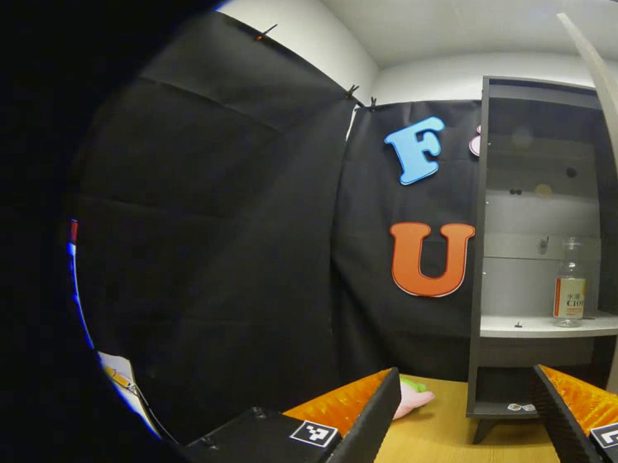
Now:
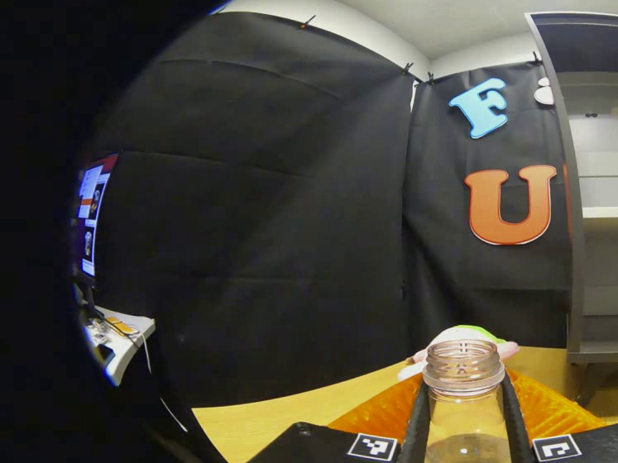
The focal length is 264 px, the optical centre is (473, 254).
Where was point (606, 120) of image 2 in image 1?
[528, 198]
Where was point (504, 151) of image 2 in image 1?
[430, 203]
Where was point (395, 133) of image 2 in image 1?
[328, 171]
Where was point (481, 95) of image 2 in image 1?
[418, 135]
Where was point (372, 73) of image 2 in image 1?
[314, 99]
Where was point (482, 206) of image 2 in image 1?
[404, 257]
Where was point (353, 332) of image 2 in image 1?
[291, 365]
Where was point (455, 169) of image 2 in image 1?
[382, 215]
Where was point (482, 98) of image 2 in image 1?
[418, 139]
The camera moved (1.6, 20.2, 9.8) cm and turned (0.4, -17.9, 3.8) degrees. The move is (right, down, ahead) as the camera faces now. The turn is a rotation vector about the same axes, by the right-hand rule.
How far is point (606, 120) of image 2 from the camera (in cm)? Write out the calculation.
Same point in image 1: (528, 198)
Lens distortion: too large to triangulate
Estimated depth ≈ 54.1 cm
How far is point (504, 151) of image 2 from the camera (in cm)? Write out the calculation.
Same point in image 1: (430, 203)
Lens distortion: too large to triangulate
Estimated depth ≈ 85.7 cm
